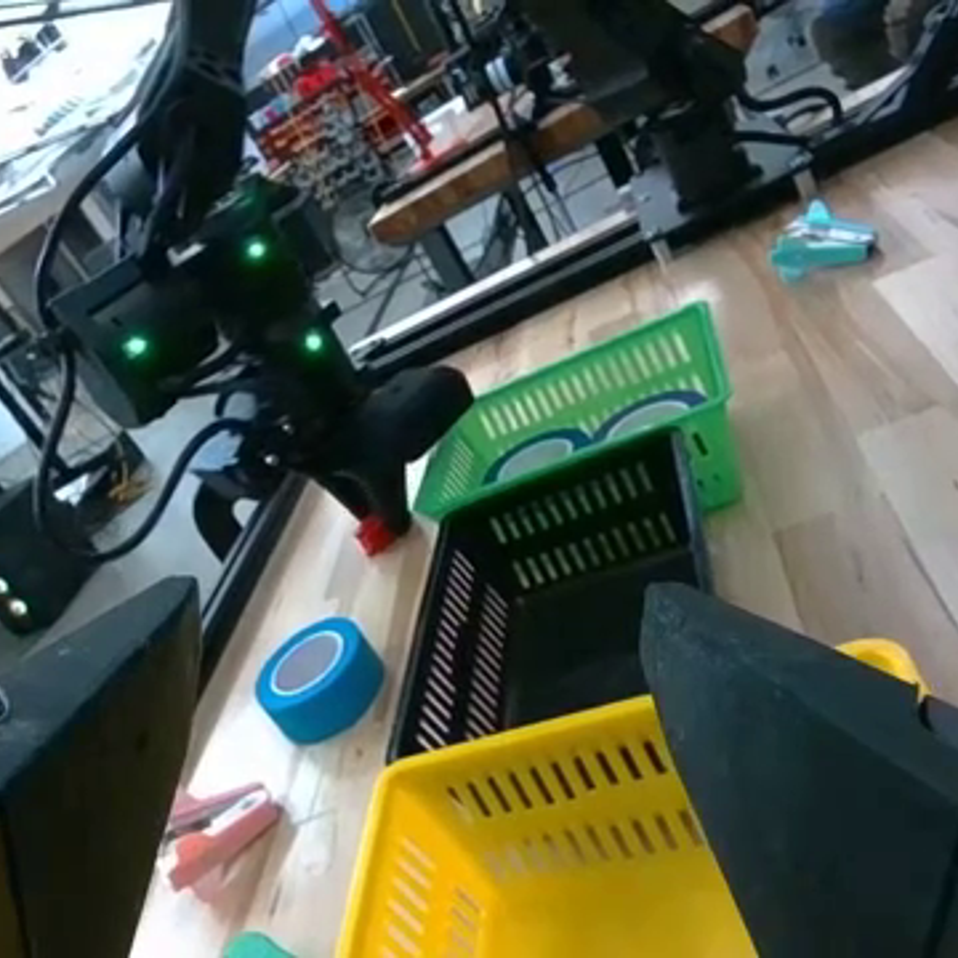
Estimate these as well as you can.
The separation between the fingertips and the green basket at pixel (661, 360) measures 0.387 meters.
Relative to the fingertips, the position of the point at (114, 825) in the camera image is lower.
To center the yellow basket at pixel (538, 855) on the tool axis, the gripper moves 0.049 meters to the right and 0.148 meters down.
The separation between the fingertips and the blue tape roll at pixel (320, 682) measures 0.305 meters.
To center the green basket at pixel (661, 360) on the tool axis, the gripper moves 0.151 meters to the right and 0.037 meters down.
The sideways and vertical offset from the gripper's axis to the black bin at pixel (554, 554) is 0.082 meters to the right and 0.110 meters down.
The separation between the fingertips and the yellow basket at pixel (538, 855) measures 0.197 meters.
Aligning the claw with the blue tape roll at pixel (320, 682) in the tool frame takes 0.026 meters to the left and 0.169 meters down.
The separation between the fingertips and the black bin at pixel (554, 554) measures 0.301 meters.
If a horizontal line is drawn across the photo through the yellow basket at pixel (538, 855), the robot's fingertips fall above it.
